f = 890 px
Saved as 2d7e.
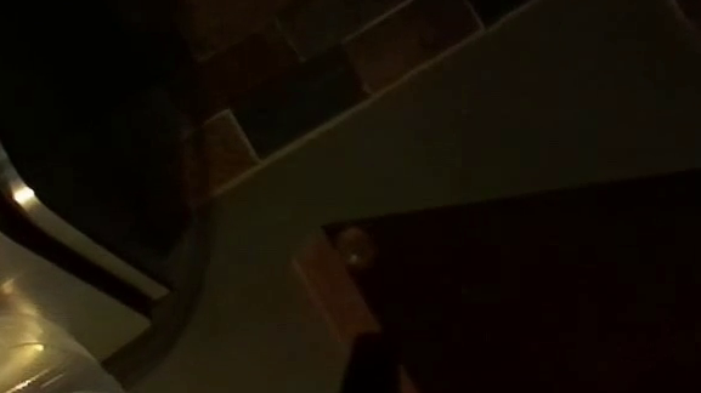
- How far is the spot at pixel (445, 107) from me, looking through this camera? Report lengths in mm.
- Somewhere near 668 mm.
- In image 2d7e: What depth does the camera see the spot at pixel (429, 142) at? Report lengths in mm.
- Depth: 665 mm.
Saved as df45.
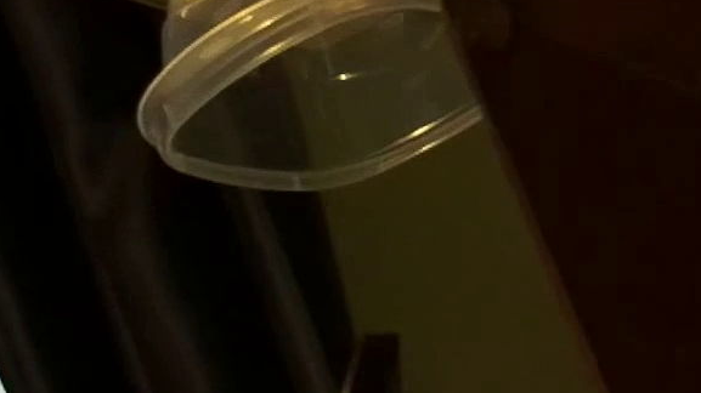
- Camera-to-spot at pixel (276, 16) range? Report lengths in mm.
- 341 mm.
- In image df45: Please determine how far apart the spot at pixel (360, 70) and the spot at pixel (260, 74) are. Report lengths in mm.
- Looks like 50 mm.
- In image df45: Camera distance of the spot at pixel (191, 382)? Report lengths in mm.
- Estimated at 543 mm.
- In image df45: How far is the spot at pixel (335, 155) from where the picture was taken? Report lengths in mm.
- Close to 488 mm.
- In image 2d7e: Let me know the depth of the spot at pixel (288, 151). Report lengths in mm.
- Depth: 694 mm.
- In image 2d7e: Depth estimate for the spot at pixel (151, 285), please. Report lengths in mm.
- I'd say 631 mm.
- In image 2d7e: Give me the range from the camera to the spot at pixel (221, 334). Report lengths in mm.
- The depth is 674 mm.
